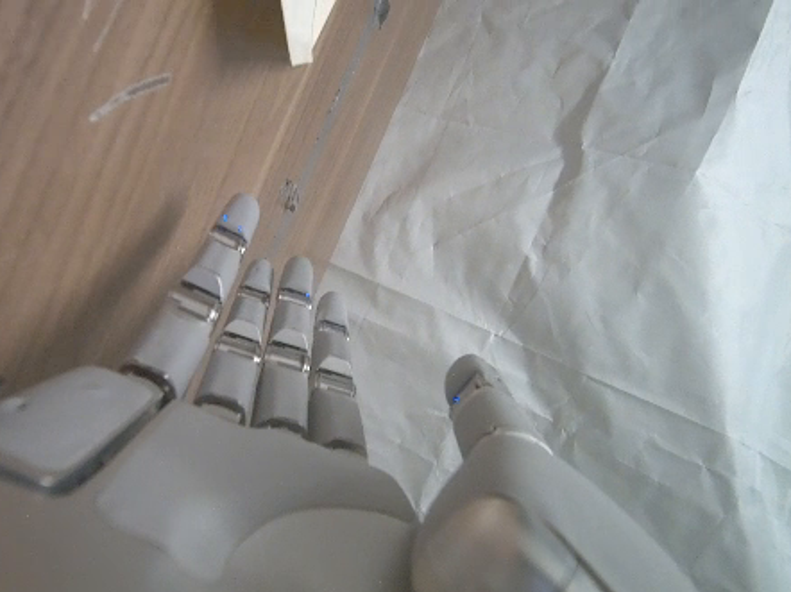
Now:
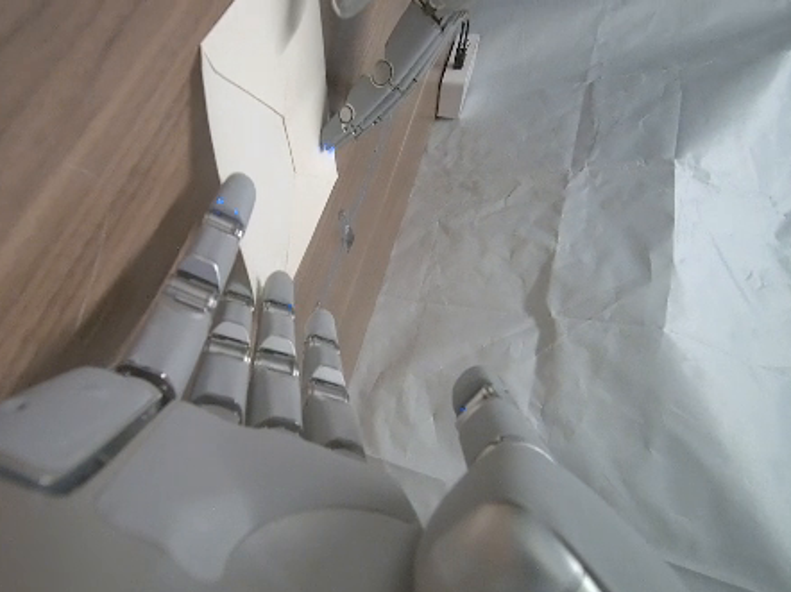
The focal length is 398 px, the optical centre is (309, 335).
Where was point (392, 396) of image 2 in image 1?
[397, 221]
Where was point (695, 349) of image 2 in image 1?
[718, 198]
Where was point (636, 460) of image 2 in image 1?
[620, 301]
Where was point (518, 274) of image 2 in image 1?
[558, 94]
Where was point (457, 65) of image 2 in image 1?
out of view
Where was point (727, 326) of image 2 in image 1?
[760, 176]
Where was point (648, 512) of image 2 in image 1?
[615, 347]
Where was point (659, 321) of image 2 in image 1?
[694, 163]
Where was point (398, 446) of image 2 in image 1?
[395, 271]
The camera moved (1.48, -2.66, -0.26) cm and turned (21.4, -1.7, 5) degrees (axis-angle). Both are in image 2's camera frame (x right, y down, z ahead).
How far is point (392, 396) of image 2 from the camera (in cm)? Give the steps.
Same point in image 1: (397, 221)
Lens distortion: small, but non-square pixels can throw off triangulation
Depth ≈ 56.5 cm
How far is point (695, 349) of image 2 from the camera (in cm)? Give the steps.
Same point in image 1: (718, 198)
Lens distortion: small, but non-square pixels can throw off triangulation
Depth ≈ 46.3 cm
